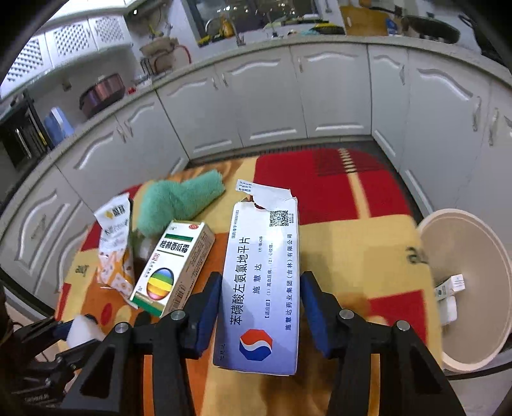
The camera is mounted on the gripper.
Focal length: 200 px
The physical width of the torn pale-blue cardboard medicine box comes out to 1.8 in.
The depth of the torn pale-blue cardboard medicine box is 4.3 in.
